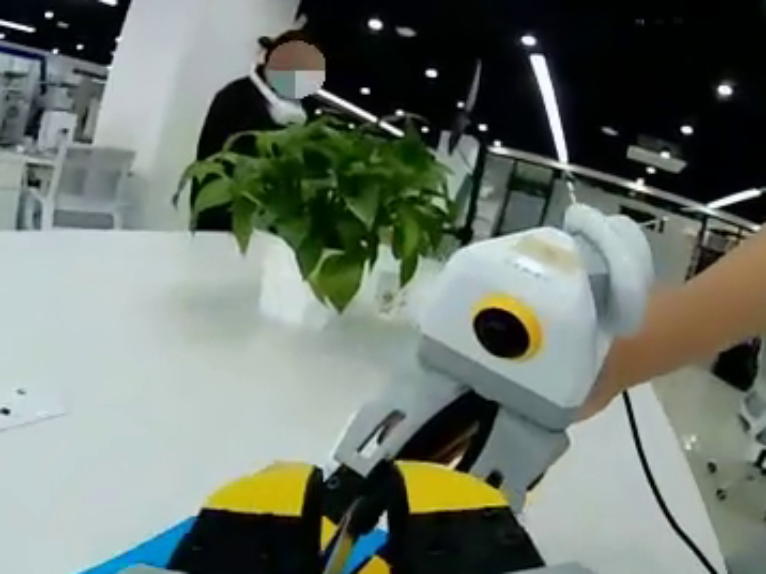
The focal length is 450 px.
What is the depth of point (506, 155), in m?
5.397
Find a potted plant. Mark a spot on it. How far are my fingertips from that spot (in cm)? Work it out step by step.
Where the fingertips would meet: at (364, 472), depth ~ 11.6 cm
Potted plant: at (326, 204), depth ~ 56.7 cm
Ahead = object depth - fingertip depth = 56.7 - 11.6 = 45.1 cm
Right of the fingertips ~ -3.5 cm
Down from the fingertips ~ -12.9 cm
Distance = sqrt(ahead**2 + right**2 + down**2) = sqrt(45.1**2 + (-3.5)**2 + (-12.9)**2) = 47.0 cm
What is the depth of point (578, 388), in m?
0.147
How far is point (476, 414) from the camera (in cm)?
18.7
